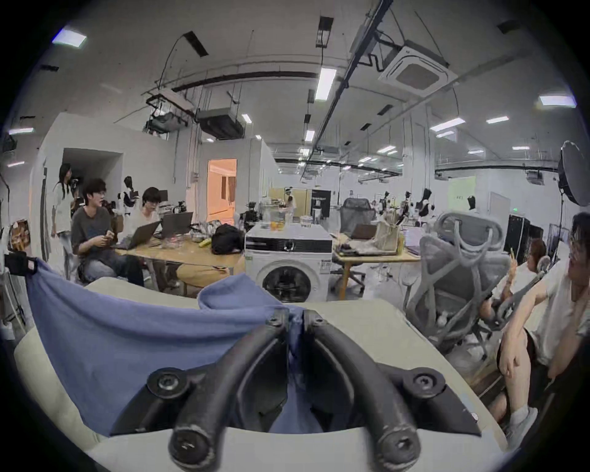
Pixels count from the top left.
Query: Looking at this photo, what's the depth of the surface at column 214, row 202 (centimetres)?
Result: Roughly 606.5 centimetres.
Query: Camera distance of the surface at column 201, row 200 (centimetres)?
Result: Roughly 560.5 centimetres.
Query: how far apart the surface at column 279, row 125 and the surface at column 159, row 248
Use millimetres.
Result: Roughly 7966 millimetres.
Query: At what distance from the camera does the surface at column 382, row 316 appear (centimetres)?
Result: Roughly 74.7 centimetres.
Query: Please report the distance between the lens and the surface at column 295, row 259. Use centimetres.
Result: Roughly 113.4 centimetres.
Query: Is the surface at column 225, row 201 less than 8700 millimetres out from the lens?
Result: Yes.
